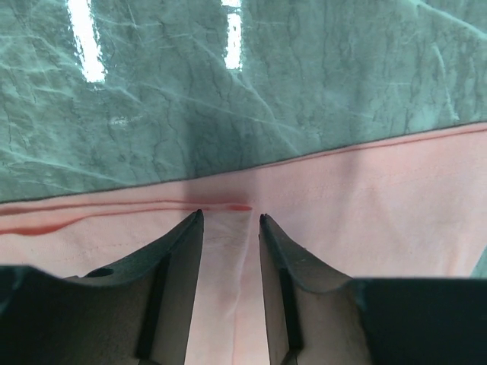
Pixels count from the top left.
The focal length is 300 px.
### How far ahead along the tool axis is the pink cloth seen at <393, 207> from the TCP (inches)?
1.0 inches

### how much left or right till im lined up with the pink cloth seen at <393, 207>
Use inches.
Right: 3.9 inches

